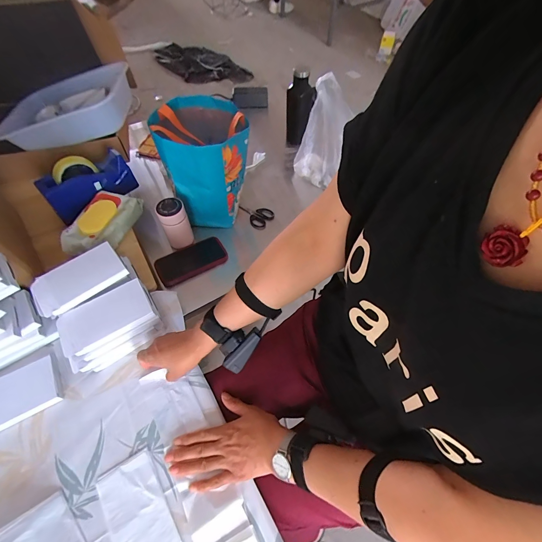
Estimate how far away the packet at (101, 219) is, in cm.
69.2
